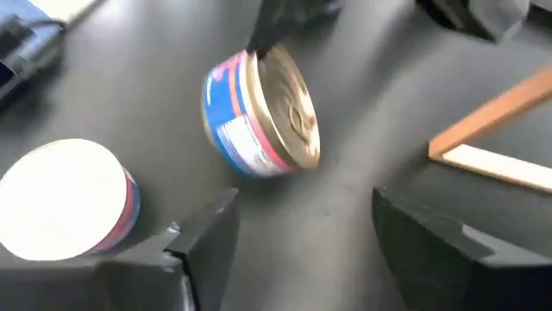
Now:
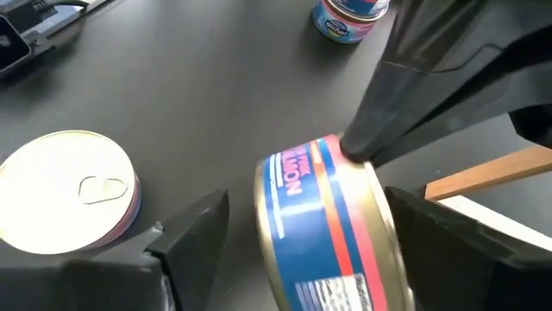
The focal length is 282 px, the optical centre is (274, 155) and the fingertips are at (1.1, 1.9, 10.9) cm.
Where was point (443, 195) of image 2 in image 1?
[446, 148]
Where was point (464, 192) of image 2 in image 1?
[468, 139]
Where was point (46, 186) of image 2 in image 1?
[44, 195]
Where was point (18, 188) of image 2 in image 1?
[19, 200]
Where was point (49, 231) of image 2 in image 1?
[53, 237]
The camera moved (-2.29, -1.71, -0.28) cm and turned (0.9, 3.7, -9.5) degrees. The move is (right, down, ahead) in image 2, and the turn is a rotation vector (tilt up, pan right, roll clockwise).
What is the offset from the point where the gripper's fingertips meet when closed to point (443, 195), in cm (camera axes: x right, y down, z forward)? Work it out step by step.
Match in image 1: (446, 148)
Lens distortion: small
Without the rotation = (446, 148) rotated by (-0.9, -3.7, 9.5) degrees = (421, 179)
Disparity in x = 421 - 443 = -22 px
Pixels from centre = 421 - 274 = 147 px
Depth = (focal length * move right - pixels from centre * move ahead) / disparity = (282 * (-2.29) - 147 * (-0.28)) / (-22) = (-645.78 - (-41.16)) / (-22) = -604.62 / (-22) = 27.5 cm
Right of the camera: about 16.7 cm
Down from the camera: about 3.9 cm
Offset = (right, down, depth) - fingertips = (16.7, 3.9, 27.5) - (1.1, 1.9, 10.9) = (15.6, 2.0, 16.6) cm
Between the fingers? no
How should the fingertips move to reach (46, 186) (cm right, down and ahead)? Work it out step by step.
Match in image 1: (44, 195)
Lens distortion: small
Without the rotation = (44, 195) rotated by (-0.9, -3.7, 9.5) degrees = (8, 160)
Disparity in x = 8 - 46 = -38 px
Pixels from centre = 8 - 274 = -266 px
Depth = (focal length * move right - pixels from centre * move ahead) / disparity = (282 * (-2.29) - (-266) * (-0.28)) / (-38) = (-645.78 - 74.48) / (-38) = -720.26 / (-38) = 19.0 cm
Right of the camera: about -15.6 cm
Down from the camera: about 2.1 cm
Offset = (right, down, depth) - fingertips = (-15.6, 2.1, 19.0) - (1.1, 1.9, 10.9) = (-16.7, 0.2, 8.1) cm
Between the fingers? no
